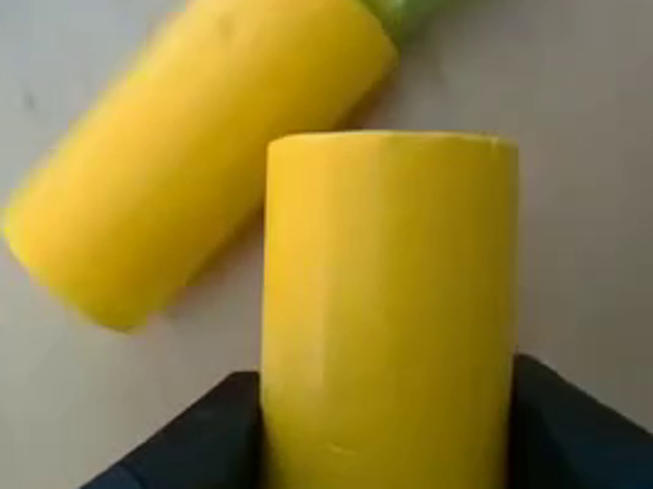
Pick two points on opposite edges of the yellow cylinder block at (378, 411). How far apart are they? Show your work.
Real span ≈ 2.7 cm
Edge pixels: (262, 408), (507, 415)
Apparent span = √((507 − 262)² + (415 − 408)²) = 245 px
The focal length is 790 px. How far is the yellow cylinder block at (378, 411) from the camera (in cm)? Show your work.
Distance from the camera = focal length × real span ÷ apparent span = 790 × 2.7 ÷ 245 = 8.7 cm
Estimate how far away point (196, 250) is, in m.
0.123
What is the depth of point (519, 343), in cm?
13.4
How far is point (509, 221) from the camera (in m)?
0.087
